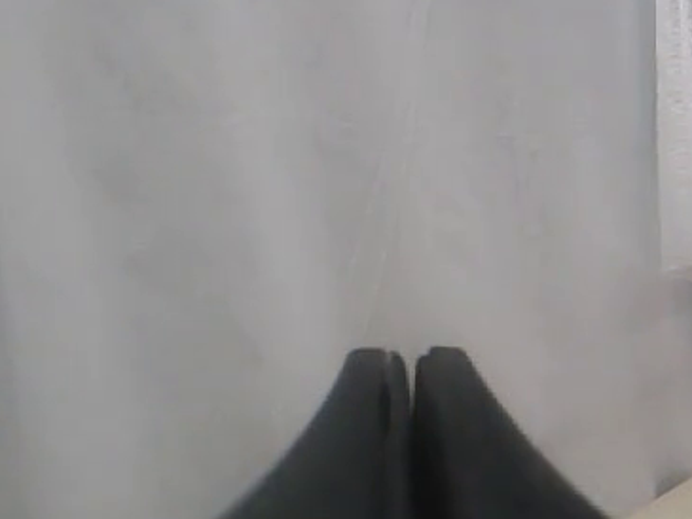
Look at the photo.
<question>how far the point at x=681, y=222 from the point at x=372, y=91
A: 103.6 cm B: 67.2 cm C: 28.3 cm D: 43.6 cm</question>
<answer>D</answer>
<question>how far the point at x=509, y=103 from the point at x=584, y=237
A: 18.3 cm B: 9.4 cm</question>
<answer>A</answer>
<question>how far the point at x=173, y=290 from the point at x=452, y=44
A: 23.5 cm B: 14.1 cm C: 8.5 cm D: 39.1 cm</question>
<answer>D</answer>
<question>Who's farther from the camera here, the point at x=681, y=222 or the point at x=372, y=91?
A: the point at x=372, y=91 B: the point at x=681, y=222</question>
<answer>B</answer>
<question>Depth estimate for the point at x=509, y=103, please.
A: 351.0 cm B: 99.1 cm C: 230.2 cm D: 151.0 cm</question>
<answer>B</answer>
